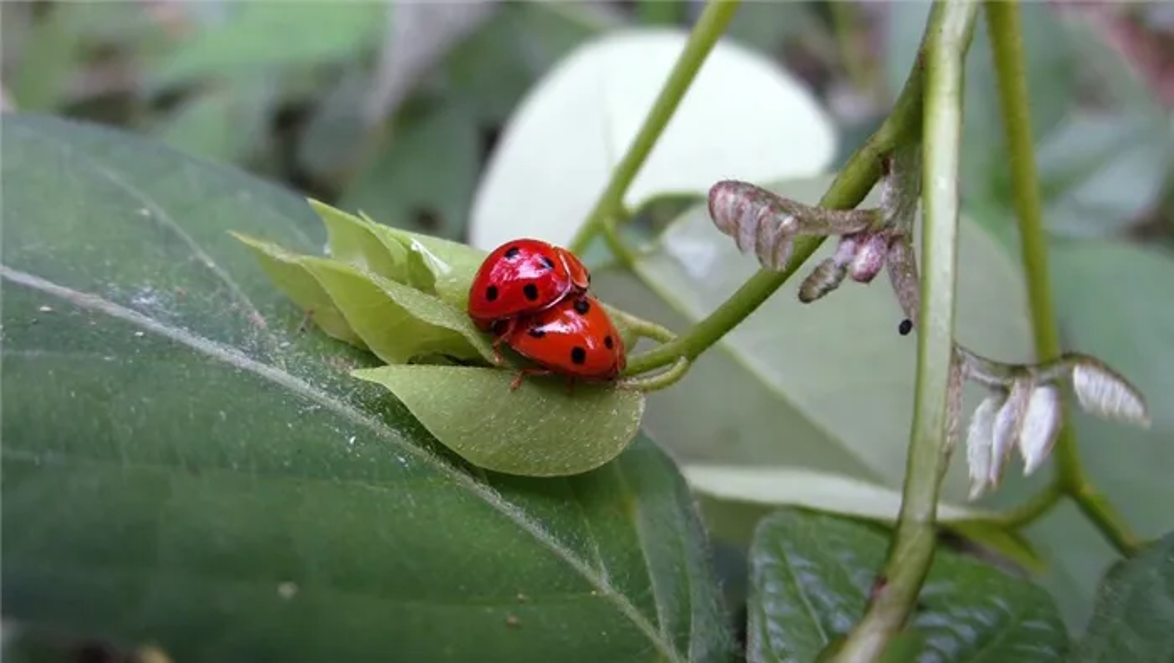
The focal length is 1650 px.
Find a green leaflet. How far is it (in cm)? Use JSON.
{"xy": [517, 417], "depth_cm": 7.2}
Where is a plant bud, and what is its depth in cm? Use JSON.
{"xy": [1008, 427], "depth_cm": 6.9}
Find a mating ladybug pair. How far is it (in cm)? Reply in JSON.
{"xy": [545, 313], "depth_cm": 7.7}
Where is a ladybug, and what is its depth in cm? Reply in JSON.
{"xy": [569, 341], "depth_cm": 7.4}
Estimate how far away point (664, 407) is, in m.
0.105
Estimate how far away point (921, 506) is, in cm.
6.5
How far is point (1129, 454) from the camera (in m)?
0.107
